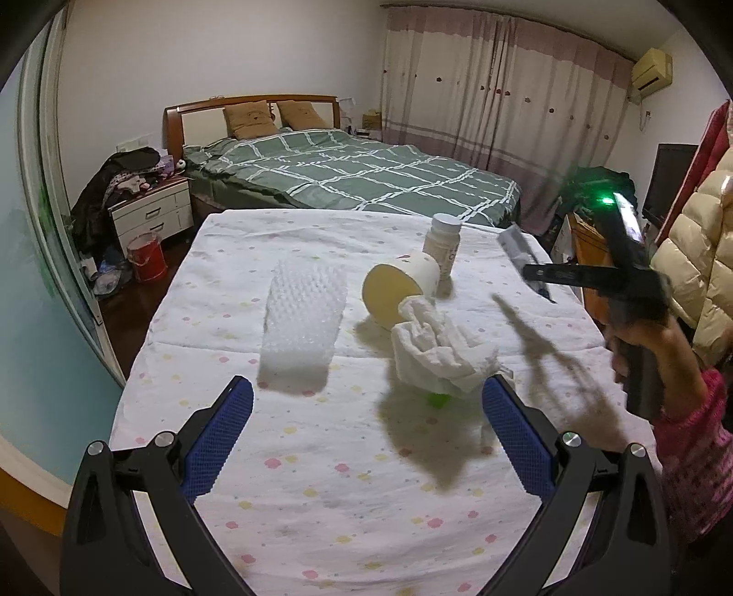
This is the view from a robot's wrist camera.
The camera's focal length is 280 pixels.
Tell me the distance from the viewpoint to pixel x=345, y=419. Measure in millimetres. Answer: 210 millimetres
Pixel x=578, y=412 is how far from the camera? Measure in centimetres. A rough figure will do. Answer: 22 centimetres
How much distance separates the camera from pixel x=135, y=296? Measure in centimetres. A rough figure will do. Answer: 129 centimetres
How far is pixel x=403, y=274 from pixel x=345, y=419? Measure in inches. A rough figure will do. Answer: 5 inches
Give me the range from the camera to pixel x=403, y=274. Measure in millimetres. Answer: 259 millimetres
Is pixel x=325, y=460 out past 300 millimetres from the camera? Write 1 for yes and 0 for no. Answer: 0
